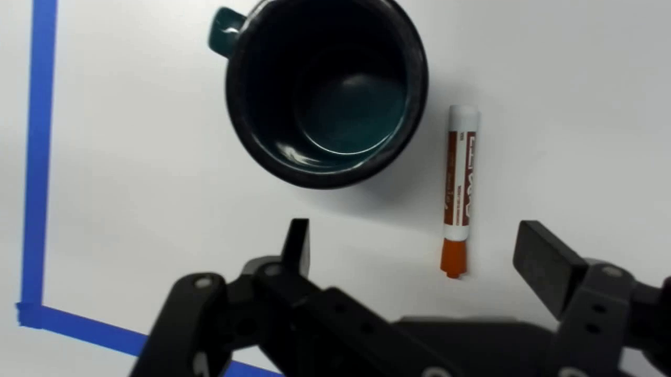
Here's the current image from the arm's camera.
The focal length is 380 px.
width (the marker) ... 1.9 cm
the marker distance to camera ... 26.1 cm
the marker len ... 12.1 cm
